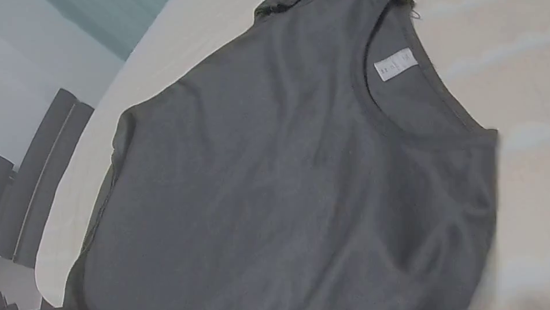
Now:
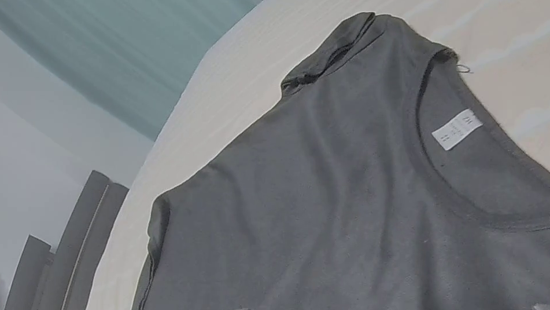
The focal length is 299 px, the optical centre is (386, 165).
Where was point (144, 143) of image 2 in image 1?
[115, 63]
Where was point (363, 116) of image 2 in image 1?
[321, 46]
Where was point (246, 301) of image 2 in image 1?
[197, 200]
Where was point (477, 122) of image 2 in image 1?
[414, 61]
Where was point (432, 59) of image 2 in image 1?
[390, 3]
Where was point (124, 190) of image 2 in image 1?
[89, 109]
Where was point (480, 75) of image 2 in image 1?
[428, 22]
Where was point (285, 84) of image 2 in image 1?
[259, 11]
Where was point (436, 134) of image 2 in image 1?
[377, 66]
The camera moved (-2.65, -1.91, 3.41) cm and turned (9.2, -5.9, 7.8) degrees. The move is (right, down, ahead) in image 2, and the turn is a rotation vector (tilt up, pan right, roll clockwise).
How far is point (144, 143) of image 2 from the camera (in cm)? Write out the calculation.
Same point in image 1: (115, 63)
Lens distortion: too large to triangulate
Depth ≈ 209.8 cm
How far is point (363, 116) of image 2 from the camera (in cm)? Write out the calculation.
Same point in image 1: (321, 46)
Lens distortion: too large to triangulate
Depth ≈ 27.7 cm
